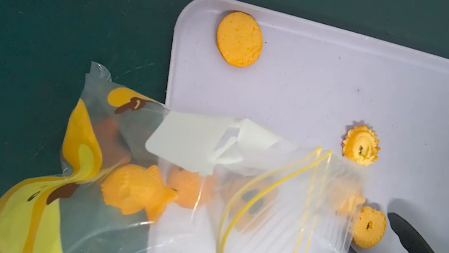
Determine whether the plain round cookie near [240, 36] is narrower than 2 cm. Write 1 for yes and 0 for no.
0

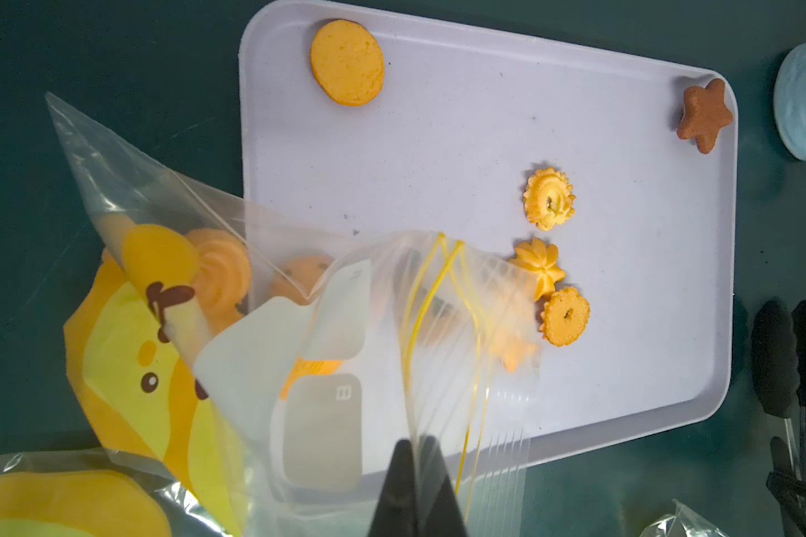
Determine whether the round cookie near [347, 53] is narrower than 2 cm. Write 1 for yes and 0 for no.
0

